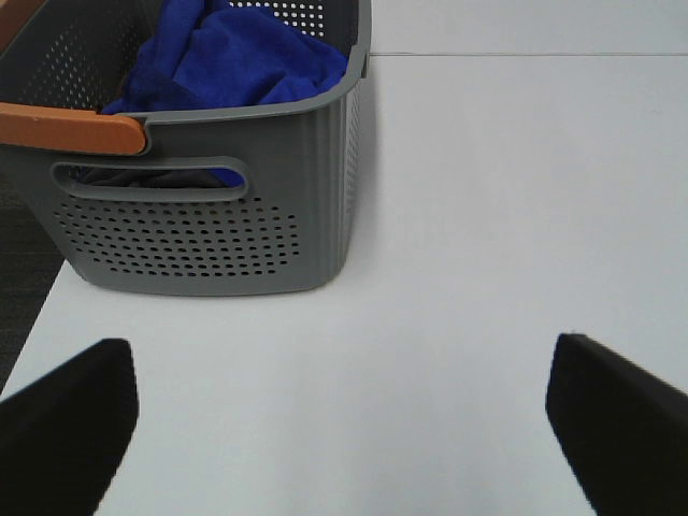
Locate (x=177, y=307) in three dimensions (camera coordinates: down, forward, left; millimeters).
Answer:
(60, 433, 134)

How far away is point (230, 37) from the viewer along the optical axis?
539 millimetres

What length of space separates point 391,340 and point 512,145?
0.910 ft

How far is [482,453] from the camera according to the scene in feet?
1.16

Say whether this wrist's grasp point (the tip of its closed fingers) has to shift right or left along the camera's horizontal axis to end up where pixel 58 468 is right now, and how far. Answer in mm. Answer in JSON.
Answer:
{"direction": "left", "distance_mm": 48}

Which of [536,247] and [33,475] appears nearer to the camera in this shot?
[33,475]

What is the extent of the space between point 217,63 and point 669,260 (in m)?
0.45

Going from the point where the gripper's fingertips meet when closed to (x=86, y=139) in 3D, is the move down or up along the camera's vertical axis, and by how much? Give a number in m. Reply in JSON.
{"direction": "up", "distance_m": 0.085}

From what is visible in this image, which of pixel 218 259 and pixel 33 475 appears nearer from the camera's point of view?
pixel 33 475

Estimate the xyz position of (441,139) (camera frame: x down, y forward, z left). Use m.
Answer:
(-0.104, 0.579, -0.108)

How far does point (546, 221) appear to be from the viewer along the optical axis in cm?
49.4

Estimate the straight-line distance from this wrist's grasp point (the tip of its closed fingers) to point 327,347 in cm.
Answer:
29.2

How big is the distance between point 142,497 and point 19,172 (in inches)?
8.61

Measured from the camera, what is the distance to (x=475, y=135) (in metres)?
0.58

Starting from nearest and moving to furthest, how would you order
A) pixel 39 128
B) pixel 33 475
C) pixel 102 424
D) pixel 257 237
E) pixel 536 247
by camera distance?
pixel 33 475 < pixel 102 424 < pixel 39 128 < pixel 257 237 < pixel 536 247

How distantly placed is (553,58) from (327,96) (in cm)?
50.1

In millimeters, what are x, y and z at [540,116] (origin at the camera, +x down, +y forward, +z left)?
(-134, 604, -224)

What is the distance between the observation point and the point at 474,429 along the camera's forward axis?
0.36 meters

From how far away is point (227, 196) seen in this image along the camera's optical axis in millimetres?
337

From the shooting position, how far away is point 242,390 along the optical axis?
384 mm

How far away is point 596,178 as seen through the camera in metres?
0.53

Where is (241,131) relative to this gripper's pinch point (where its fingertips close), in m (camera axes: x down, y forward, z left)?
(-0.090, 0.180, 0.057)

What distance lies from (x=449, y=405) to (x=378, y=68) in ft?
1.48

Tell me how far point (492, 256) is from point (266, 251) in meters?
0.20

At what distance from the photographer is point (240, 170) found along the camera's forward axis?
0.32 meters

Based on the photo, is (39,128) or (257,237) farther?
(257,237)

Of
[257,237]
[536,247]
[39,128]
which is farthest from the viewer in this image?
[536,247]
